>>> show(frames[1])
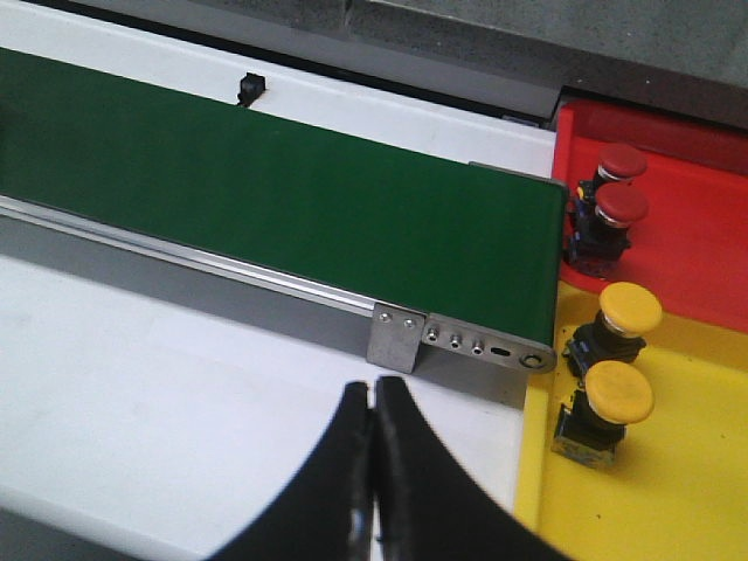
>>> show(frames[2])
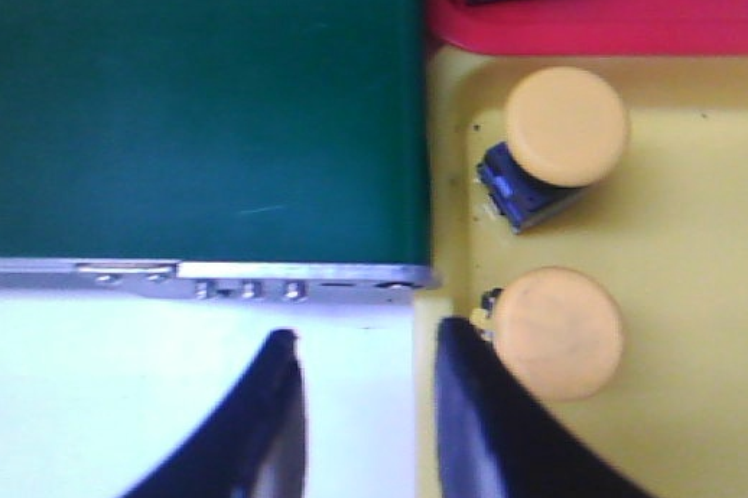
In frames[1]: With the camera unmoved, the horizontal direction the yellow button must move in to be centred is left.
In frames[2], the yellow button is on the right.
